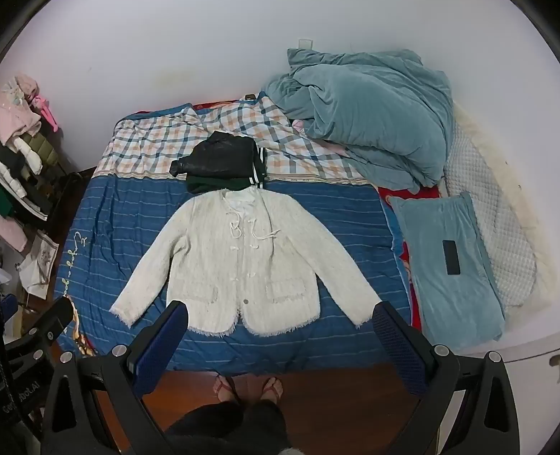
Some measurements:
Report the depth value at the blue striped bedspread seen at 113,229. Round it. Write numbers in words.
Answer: Eighty-eight centimetres.
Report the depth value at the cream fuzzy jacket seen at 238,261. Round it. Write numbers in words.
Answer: Eighty-four centimetres.
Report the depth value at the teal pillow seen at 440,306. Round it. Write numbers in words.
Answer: Seventy-one centimetres.
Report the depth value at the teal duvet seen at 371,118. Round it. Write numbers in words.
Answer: Eighty-six centimetres.
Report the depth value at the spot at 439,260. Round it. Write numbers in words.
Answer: Eighty-one centimetres.
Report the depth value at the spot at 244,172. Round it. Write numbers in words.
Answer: Ninety-seven centimetres.
